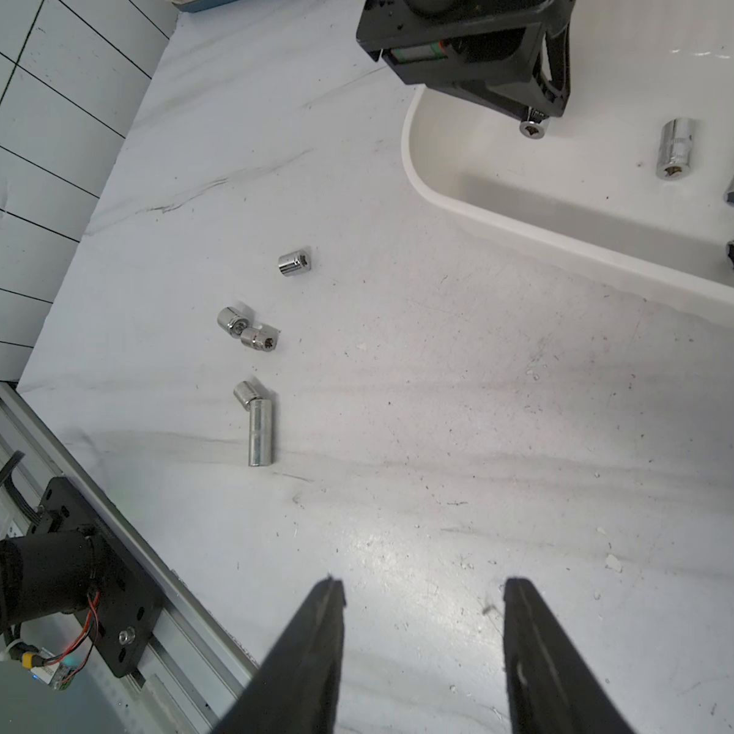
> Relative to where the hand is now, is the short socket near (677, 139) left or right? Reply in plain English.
Right.
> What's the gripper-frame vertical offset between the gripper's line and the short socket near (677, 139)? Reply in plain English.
I'd say 3.6 in up.
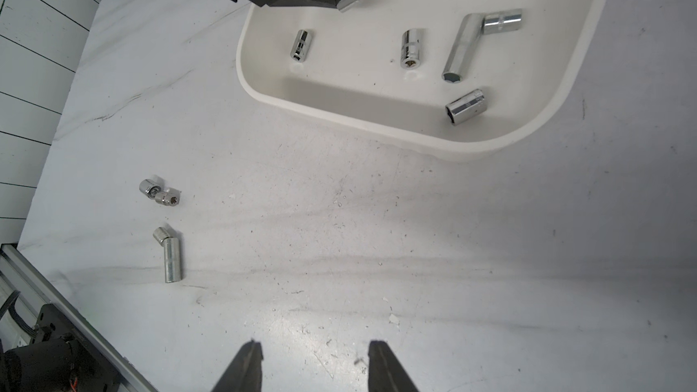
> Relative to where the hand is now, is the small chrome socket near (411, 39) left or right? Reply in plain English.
Right.
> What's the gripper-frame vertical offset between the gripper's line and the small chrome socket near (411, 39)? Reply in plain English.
I'd say 3.9 in up.
